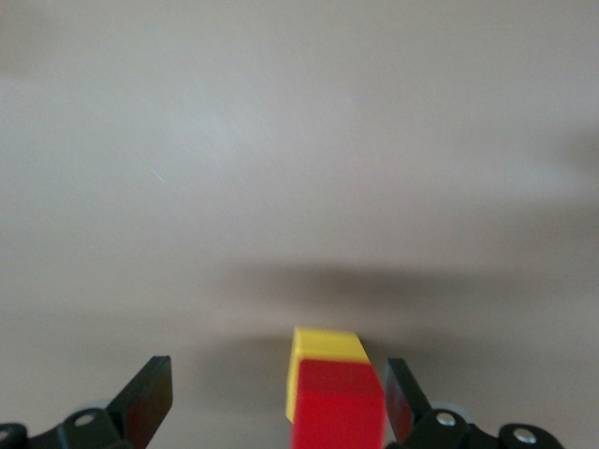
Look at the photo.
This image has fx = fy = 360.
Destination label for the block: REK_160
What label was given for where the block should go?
The block should go to the place labelled REK_160.
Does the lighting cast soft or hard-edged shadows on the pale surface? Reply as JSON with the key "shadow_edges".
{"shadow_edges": "soft"}
distance the yellow cube at pixel (323, 349) and the red block at pixel (339, 404)
Tell me briefly.
It comes to 5.9cm.
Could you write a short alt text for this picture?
A red block and a yellow block sit between the dark jaws of a gripper over a plain greyish surface.
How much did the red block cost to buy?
Can't tell from the photo.
